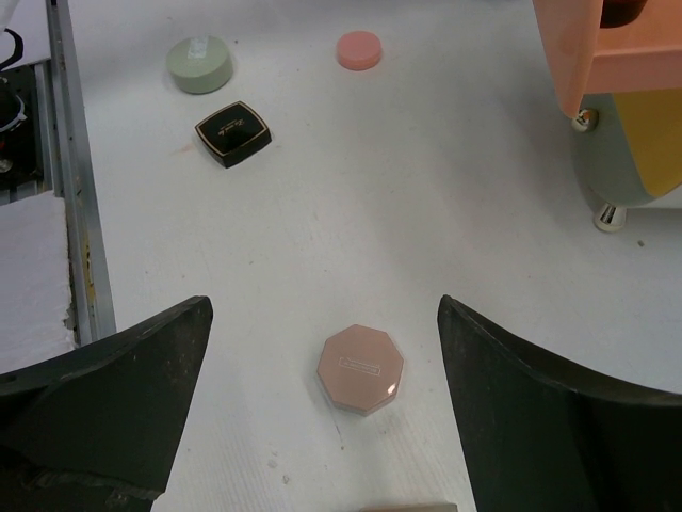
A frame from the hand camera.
<question>i need the depth for the point at (x=68, y=336)
Measure in inches.</question>
<answer>~14.6 inches</answer>
<question>what depth is the point at (x=394, y=438) at
Measure in inches.</question>
<answer>~12.7 inches</answer>
<question>The point at (x=604, y=111) or the point at (x=282, y=64): which one is nearer the camera?</question>
<answer>the point at (x=604, y=111)</answer>
<question>Need to know the nearer one: the point at (x=540, y=412) or the point at (x=378, y=310).</question>
<answer>the point at (x=540, y=412)</answer>
<question>Distance from the point at (x=378, y=310) to the point at (x=450, y=73) in inches?</question>
<answer>~12.6 inches</answer>
